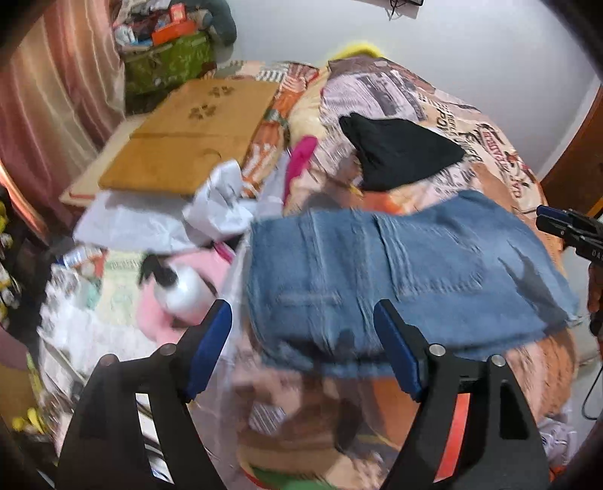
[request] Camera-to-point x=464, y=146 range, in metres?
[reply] 0.420
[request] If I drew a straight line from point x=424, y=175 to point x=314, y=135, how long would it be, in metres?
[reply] 0.226
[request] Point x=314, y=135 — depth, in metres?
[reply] 0.399
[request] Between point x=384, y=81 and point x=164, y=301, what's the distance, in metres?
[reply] 0.790
